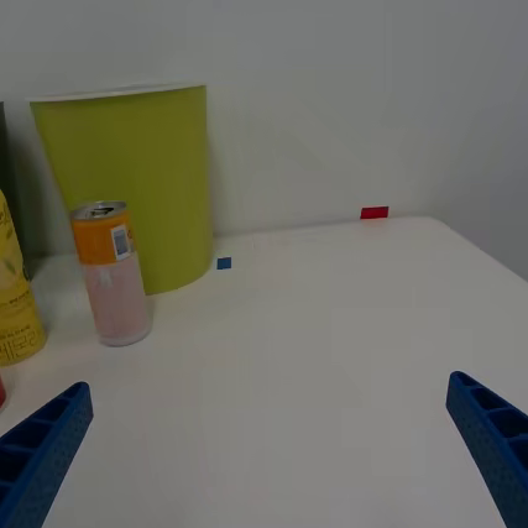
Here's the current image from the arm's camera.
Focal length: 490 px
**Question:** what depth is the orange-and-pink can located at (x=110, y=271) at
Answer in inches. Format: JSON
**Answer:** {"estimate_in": 17.3}

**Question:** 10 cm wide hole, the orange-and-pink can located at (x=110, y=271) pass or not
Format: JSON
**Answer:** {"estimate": true}

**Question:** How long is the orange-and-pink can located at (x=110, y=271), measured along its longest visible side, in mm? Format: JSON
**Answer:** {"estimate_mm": 141}

